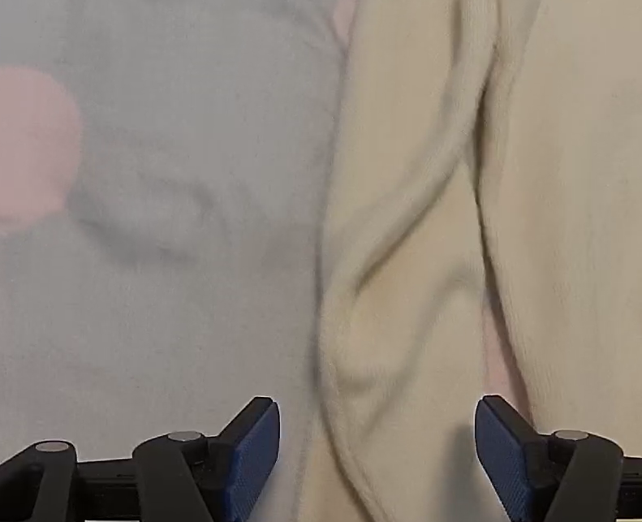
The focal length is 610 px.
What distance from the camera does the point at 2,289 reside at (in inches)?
7.56

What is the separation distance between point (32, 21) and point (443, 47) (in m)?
0.18

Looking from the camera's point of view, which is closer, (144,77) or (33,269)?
(33,269)

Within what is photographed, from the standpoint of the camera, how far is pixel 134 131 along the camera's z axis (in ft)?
0.71

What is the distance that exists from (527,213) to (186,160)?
0.13m

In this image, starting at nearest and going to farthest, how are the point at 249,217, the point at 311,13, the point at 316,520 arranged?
the point at 316,520 → the point at 249,217 → the point at 311,13

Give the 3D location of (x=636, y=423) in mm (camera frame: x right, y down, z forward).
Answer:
(113, 59, 192)

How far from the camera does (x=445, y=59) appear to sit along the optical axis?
0.25 metres

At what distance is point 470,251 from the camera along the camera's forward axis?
0.21 m

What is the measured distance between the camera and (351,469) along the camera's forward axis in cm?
18.3

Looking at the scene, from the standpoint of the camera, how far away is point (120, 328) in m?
0.19

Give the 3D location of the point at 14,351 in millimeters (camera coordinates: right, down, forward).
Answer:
(-105, 30, 186)

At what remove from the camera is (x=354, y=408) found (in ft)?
0.63

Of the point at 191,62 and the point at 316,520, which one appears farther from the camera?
the point at 191,62

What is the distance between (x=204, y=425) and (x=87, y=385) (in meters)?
0.04

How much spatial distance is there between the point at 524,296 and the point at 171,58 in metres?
0.17

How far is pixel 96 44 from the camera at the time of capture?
229 millimetres

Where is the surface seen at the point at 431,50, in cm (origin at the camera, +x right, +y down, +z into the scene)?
(4.6, -9.1, 24.7)

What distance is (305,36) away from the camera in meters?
0.24

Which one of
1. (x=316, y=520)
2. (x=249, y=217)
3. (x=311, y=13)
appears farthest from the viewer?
(x=311, y=13)

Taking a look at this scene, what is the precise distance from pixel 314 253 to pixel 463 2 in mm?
147

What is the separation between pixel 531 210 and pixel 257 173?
4.09 inches
